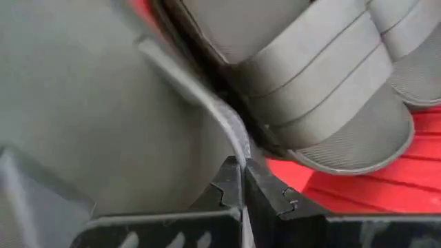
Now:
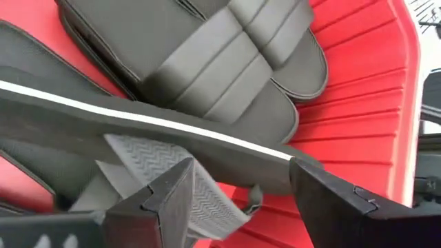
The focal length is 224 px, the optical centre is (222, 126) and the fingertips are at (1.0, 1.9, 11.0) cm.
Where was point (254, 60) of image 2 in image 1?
[373, 52]
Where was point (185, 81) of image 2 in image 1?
[287, 73]
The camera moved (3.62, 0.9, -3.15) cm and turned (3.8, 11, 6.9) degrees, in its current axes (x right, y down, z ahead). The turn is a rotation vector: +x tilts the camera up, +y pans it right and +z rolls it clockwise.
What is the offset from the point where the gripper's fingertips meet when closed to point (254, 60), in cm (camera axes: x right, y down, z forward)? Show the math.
Same point in image 1: (373, 52)
Lens distortion: small
Without the rotation = (373, 52) rotated by (-3.8, -11, -6.9) degrees = (307, 61)
Parallax in x = 307 - 254 = 53 px
Pixels from centre = 307 - 222 = 85 px
Depth = (focal length × move right - pixels from centre × move ahead) / parallax = (224 × 3.62 - 85 × (-3.15)) / 53 = (810.88 - (-267.75)) / 53 = 1078.63 / 53 = 20.4 cm
Right of the camera = (x - centre x) × depth / focal length = (254 - 222) × 20.4 / 224 = 2.9 cm
Down from the camera = (y - centre y) × depth / focal length = (60 - 126) × 20.4 / 224 = -6.0 cm
From the fingertips = (right, down, depth) - fingertips = (2.9, -6.0, 20.4) - (1.0, 1.9, 11.0) = (1.9, -7.9, 9.4) cm
Between the fingers? no
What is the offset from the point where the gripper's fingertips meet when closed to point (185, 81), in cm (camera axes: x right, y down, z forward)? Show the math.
Same point in image 1: (287, 73)
Lens distortion: small
Without the rotation = (287, 73) rotated by (-3.8, -11, -6.9) degrees = (236, 85)
Parallax in x = 236 - 185 = 51 px
Pixels from centre = 236 - 222 = 14 px
Depth = (focal length × move right - pixels from centre × move ahead) / parallax = (224 × 3.62 - 14 × (-3.15)) / 51 = (810.88 - (-44.1)) / 51 = 854.98 / 51 = 16.8 cm
Right of the camera = (x - centre x) × depth / focal length = (185 - 222) × 16.8 / 224 = -2.8 cm
Down from the camera = (y - centre y) × depth / focal length = (81 - 126) × 16.8 / 224 = -3.4 cm
From the fingertips = (right, down, depth) - fingertips = (-2.8, -3.4, 16.8) - (1.0, 1.9, 11.0) = (-3.8, -5.3, 5.8) cm
Between the fingers? no
